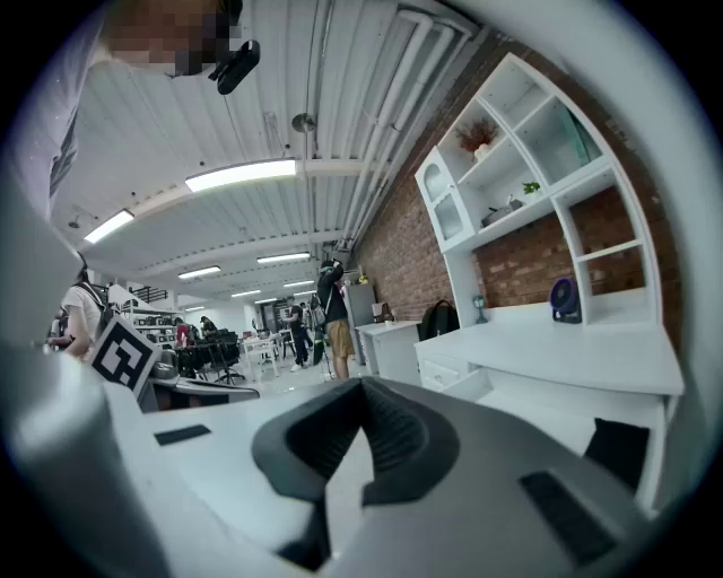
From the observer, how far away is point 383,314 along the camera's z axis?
2.83m

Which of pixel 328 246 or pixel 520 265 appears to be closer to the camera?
pixel 520 265

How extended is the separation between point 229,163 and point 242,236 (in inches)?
72.91

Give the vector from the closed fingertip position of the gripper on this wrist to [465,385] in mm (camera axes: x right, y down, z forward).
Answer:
(356, 268, 371)

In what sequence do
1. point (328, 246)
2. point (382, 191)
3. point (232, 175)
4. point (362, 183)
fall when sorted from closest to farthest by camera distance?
point (232, 175) < point (362, 183) < point (382, 191) < point (328, 246)

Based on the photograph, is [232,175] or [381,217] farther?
[381,217]

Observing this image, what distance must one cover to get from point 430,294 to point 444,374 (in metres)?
1.16

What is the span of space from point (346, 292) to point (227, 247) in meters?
2.76

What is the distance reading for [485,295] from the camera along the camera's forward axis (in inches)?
42.85

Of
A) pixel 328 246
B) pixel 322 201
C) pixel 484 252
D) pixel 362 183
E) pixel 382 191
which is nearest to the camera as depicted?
pixel 484 252

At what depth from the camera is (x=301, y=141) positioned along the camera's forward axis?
1.50m

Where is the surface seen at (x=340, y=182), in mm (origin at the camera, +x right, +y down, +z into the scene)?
(-327, -1637, 2314)

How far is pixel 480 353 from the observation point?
1.764 ft

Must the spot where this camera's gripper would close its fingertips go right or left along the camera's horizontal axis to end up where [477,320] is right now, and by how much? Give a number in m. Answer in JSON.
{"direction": "right", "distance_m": 0.787}

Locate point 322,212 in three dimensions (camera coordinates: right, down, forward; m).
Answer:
(-0.744, -1.456, 2.988)

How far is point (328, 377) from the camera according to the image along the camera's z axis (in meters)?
2.58

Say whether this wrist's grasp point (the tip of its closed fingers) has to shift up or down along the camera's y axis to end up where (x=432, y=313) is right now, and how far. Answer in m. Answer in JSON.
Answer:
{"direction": "down", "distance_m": 0.126}

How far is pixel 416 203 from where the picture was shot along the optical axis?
1698 mm

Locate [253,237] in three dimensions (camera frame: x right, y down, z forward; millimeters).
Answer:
(-2300, -1117, 3169)

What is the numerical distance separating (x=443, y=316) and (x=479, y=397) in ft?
2.42

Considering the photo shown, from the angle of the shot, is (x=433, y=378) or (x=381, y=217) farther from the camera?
(x=381, y=217)

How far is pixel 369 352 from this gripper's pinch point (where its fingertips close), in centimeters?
255.8

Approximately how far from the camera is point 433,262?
1615mm

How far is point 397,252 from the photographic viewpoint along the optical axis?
7.533 ft

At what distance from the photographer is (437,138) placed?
1.15m

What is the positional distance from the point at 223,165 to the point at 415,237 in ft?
8.09

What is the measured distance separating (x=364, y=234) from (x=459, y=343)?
3.20 meters
